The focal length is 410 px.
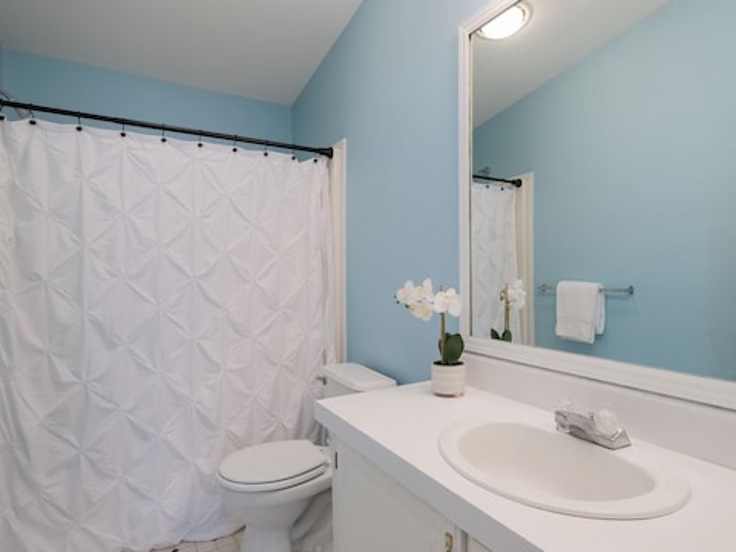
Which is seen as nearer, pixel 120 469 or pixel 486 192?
pixel 486 192

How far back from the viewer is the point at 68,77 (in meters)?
2.53

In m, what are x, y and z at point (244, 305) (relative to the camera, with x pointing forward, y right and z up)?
(2.09, -0.60, -0.15)

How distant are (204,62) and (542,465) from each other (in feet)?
8.88

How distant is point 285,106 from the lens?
3.08 metres

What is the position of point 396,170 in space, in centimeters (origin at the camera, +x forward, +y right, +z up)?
(176, 13, 45)

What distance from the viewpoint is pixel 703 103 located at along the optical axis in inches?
30.9

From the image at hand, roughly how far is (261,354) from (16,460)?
999mm

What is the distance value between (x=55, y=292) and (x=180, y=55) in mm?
1507

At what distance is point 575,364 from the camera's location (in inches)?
39.2

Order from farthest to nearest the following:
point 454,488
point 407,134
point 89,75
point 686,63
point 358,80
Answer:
point 89,75 → point 358,80 → point 407,134 → point 686,63 → point 454,488

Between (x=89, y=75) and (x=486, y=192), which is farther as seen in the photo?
(x=89, y=75)

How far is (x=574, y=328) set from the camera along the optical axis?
103 cm

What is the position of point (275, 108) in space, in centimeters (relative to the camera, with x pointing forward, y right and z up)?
(306, -66, 122)

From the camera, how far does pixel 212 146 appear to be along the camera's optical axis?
2.03 m

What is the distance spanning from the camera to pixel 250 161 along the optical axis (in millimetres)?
2117

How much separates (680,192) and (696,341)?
1.02ft

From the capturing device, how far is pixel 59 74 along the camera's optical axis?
251 cm

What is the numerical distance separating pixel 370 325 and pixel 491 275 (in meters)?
0.84

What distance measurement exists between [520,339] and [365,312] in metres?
0.98

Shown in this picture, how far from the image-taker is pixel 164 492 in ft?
6.33

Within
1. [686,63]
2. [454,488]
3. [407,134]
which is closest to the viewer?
[454,488]

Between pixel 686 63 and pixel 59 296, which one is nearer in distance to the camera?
pixel 686 63
